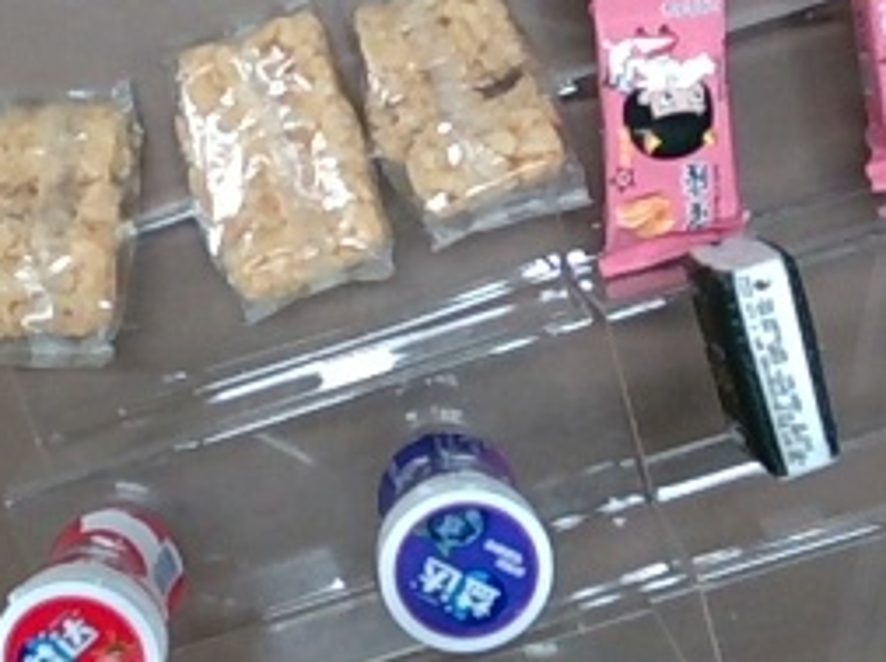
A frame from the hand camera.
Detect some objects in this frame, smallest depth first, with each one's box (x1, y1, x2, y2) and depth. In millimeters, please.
blue labeled bottle: [378, 413, 553, 655], 424 mm
black small box: [686, 238, 840, 476], 438 mm
wrapped peanut snack bar: [175, 7, 392, 322], 532 mm

